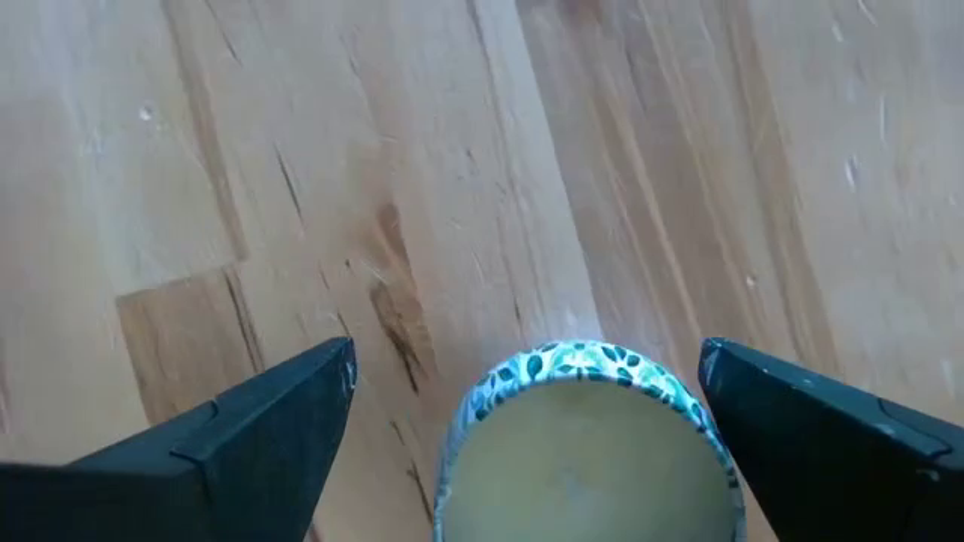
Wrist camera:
<question>gap between jaw tips and the blue-patterned tin near [586, 443]? Give it in inches.</question>
<answer>0.8 inches</answer>
